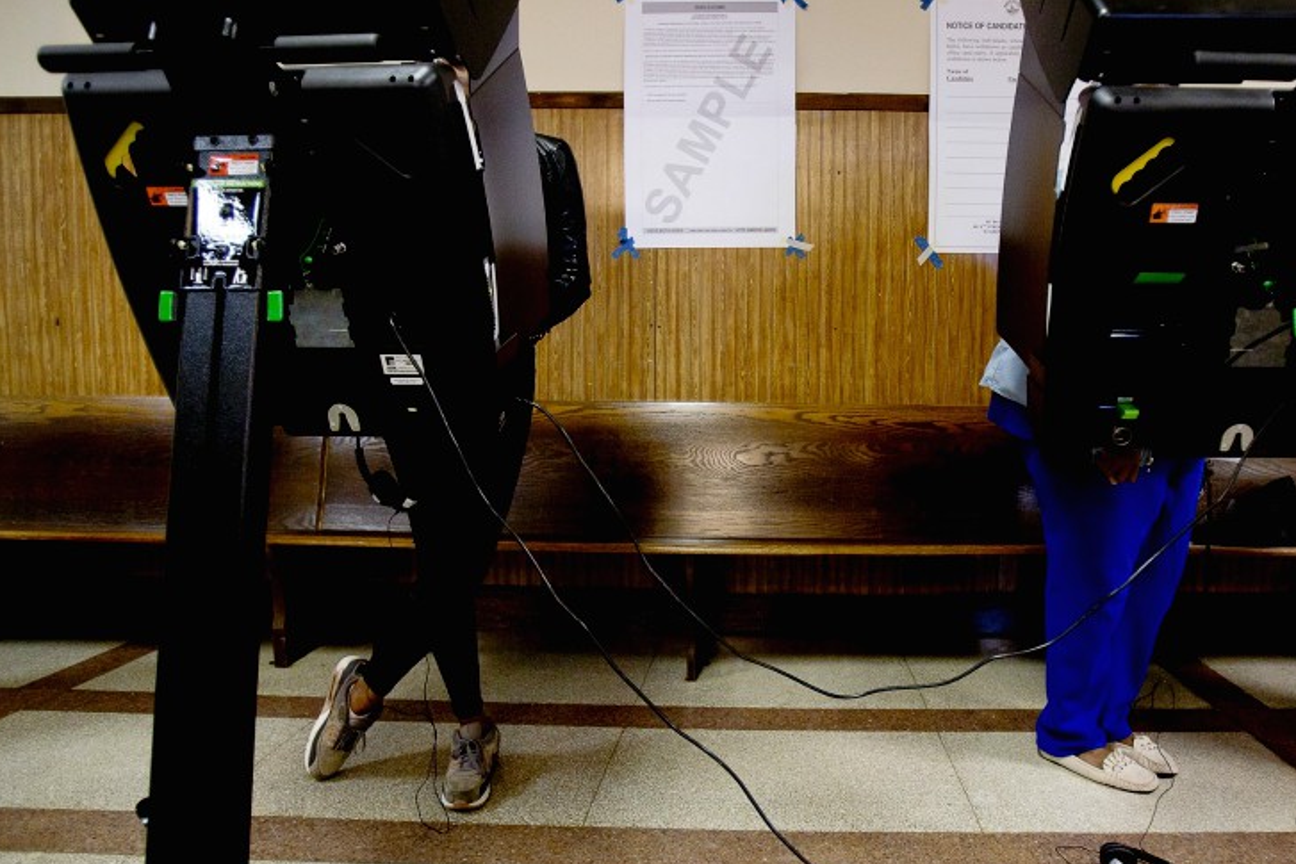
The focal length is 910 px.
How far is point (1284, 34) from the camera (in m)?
0.951
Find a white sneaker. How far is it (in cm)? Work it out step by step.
Location: (1111, 770)
Edges: (1040, 754), (1156, 781)
Span in the image = sqrt((1156 - 1040)^2 + (781 - 754)^2) = 119 px
Real span ≈ 21.8 cm
Distance from the camera = focal length * real span / span in the image = 910 * 21.8 / 119 = 166.7 cm
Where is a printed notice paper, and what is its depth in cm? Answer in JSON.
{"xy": [970, 116], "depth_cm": 236.3}
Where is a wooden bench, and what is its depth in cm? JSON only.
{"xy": [560, 503], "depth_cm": 227.8}
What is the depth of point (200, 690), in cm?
93.9
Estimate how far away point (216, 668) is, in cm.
94.1
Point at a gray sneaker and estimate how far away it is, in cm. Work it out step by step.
Location: (337, 724)
Edges: (321, 777), (355, 654)
Span in the image = sqrt((355 - 321)^2 + (777 - 654)^2) = 128 px
Real span ≈ 23.5 cm
Distance from the camera = focal length * real span / span in the image = 910 * 23.5 / 128 = 167.1 cm
